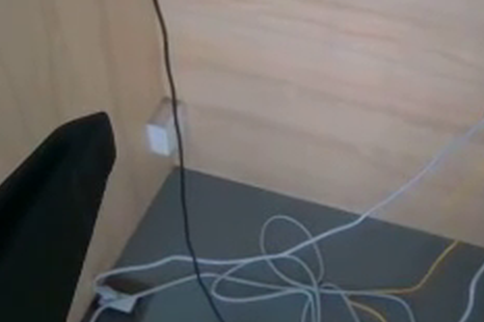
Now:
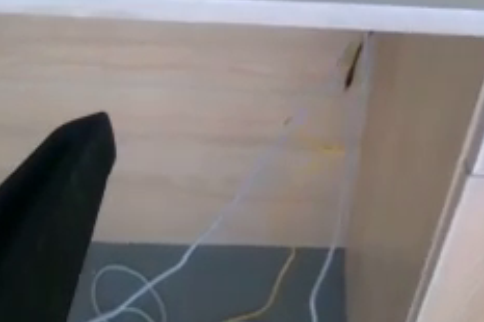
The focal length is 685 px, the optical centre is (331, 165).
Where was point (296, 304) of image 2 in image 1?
[447, 290]
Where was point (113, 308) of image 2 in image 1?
[277, 252]
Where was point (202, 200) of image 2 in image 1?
[380, 172]
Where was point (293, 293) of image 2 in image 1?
[446, 281]
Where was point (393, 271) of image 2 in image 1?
out of view
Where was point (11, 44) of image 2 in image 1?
out of view
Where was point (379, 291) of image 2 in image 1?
out of view
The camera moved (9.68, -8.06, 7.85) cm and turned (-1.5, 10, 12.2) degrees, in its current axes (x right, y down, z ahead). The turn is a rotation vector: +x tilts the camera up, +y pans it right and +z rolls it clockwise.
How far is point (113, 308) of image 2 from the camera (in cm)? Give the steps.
Same point in image 1: (277, 252)
Lens distortion: small
Corrected for the turn = (277, 252) rotated by (1.5, -10, -12.2) degrees = (174, 259)
Shift in x = 174 − 113 = 61 px
Pixels from centre = 174 − 331 = -157 px
Depth = (focal length × move right − pixels from centre × move ahead) ÷ shift = (685 × 9.68 − (-157) × 7.85) ÷ 61 = (6630.8 − (-1232.45)) ÷ 61 = 7863.25 ÷ 61 = 128.9 cm
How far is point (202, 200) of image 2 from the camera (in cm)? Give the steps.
Same point in image 1: (380, 172)
Lens distortion: small
Corrected for the turn = (380, 172) rotated by (1.5, -10, -12.2) degrees = (259, 156)
Shift in x = 259 − 202 = 57 px
Pixels from centre = 259 − 331 = -72 px
Depth = (focal length × move right − pixels from centre × move ahead) ÷ shift = (685 × 9.68 − (-72) × 7.85) ÷ 57 = (6630.8 − (-565.2)) ÷ 57 = 7196 ÷ 57 = 126.2 cm
